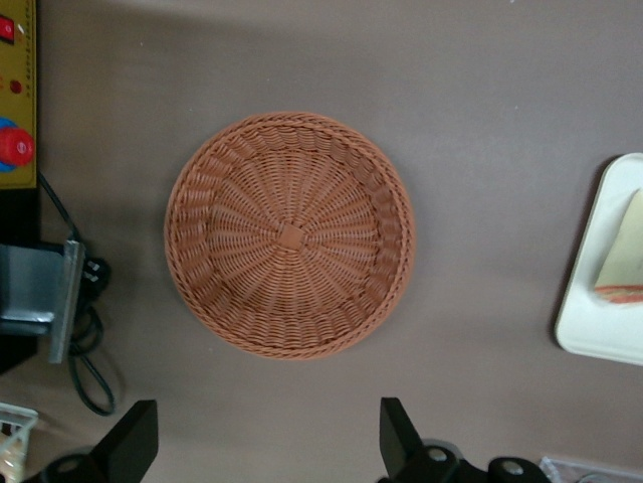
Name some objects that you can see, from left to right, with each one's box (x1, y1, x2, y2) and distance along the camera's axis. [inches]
1. brown wicker basket: [165, 112, 415, 359]; 19.6 in
2. white tray: [556, 153, 643, 365]; 20.5 in

